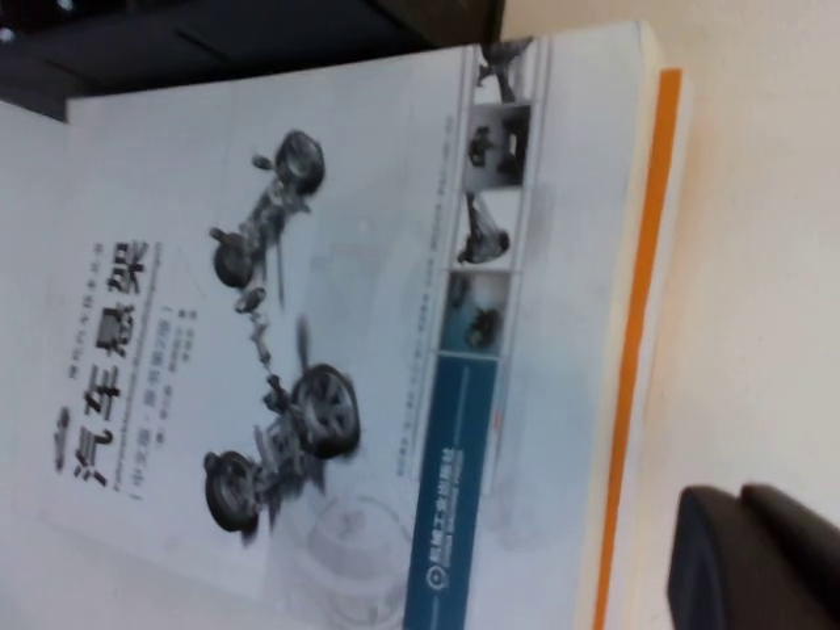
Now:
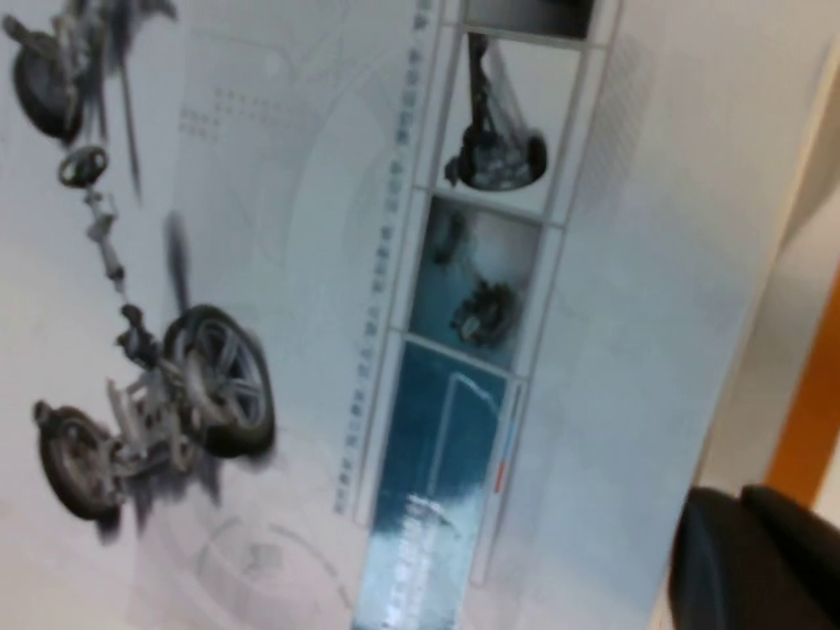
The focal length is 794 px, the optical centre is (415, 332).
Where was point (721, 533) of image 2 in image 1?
on the gripper
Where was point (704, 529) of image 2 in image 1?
on the gripper
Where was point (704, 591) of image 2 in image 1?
on the gripper
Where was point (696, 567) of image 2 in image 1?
on the gripper
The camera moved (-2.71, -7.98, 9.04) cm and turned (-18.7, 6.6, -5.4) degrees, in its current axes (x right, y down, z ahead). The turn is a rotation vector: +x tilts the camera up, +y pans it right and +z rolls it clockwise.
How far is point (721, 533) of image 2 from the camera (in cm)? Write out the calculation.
Same point in image 1: it moves with the camera, so can't triangulate
Estimated depth ≈ 10.0 cm
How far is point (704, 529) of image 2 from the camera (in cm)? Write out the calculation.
Same point in image 1: it moves with the camera, so can't triangulate
Estimated depth ≈ 10.4 cm
